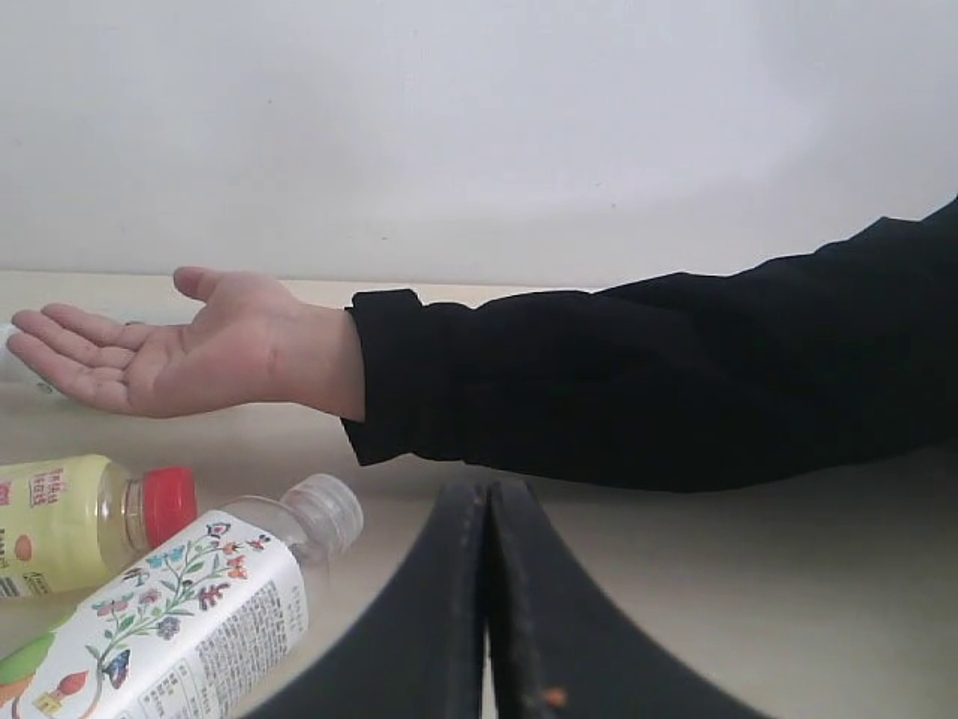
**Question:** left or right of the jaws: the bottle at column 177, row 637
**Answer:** Hmm, left.

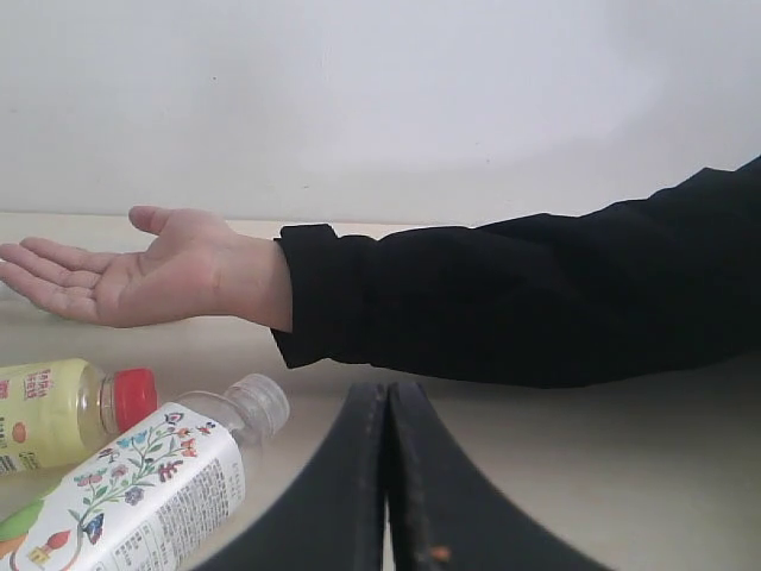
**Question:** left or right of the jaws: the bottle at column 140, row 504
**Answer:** Hmm, left.

